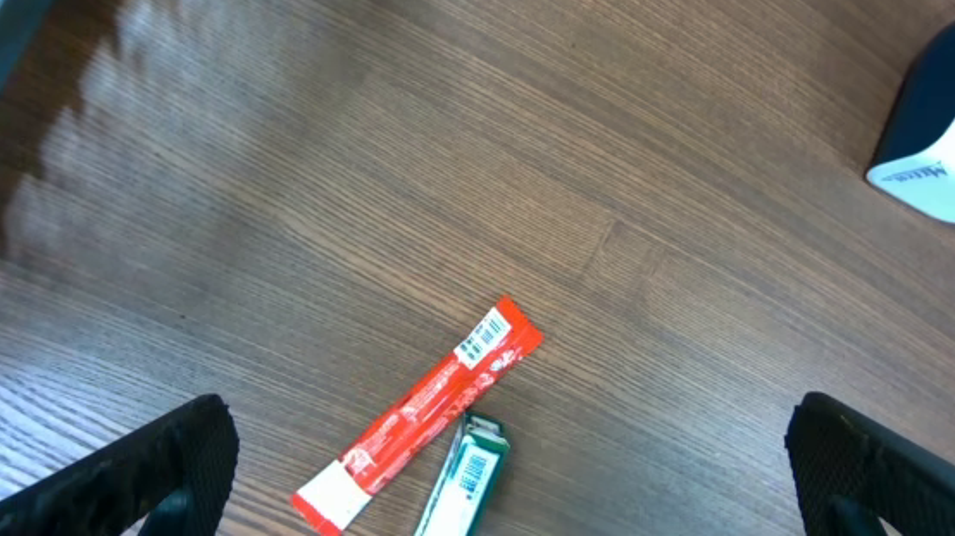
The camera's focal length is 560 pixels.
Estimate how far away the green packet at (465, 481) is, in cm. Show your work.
True size ≈ 2.6 cm
Edges: (442, 472), (490, 492)
Size in the image = sqrt((490 - 442)^2 + (492 - 472)^2) = 52 px
Depth = focal length * true size / size in the image = 560 * 2.6 / 52 = 28.0 cm
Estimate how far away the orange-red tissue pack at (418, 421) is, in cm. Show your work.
True size ≈ 2.7 cm
Edges: (400, 401), (434, 437)
Size in the image = sqrt((434 - 400)^2 + (437 - 401)^2) = 50 px
Depth = focal length * true size / size in the image = 560 * 2.7 / 50 = 30.2 cm
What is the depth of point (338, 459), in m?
0.298
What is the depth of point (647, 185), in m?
0.339
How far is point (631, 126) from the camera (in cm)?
33.7
